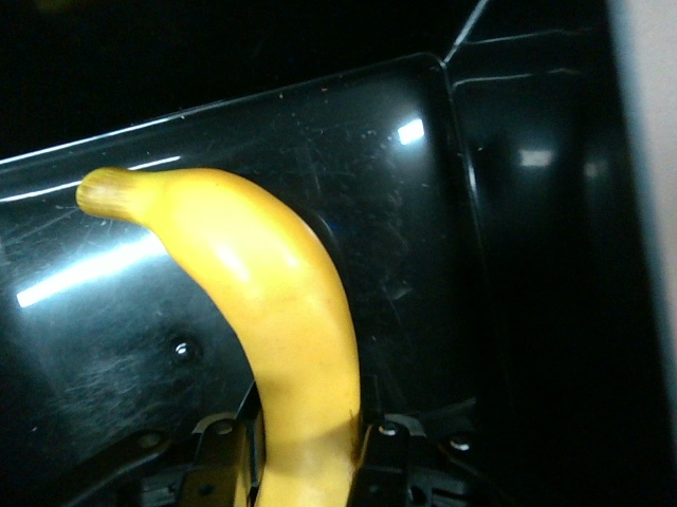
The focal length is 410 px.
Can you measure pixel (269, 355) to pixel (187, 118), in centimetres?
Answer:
11.8 cm
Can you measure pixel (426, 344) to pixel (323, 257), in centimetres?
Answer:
8.8 cm
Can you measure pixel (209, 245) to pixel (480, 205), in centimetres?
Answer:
12.0 cm
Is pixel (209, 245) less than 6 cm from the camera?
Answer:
No
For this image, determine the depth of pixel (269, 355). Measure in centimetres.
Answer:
12.6 cm
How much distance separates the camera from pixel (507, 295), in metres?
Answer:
0.179 m
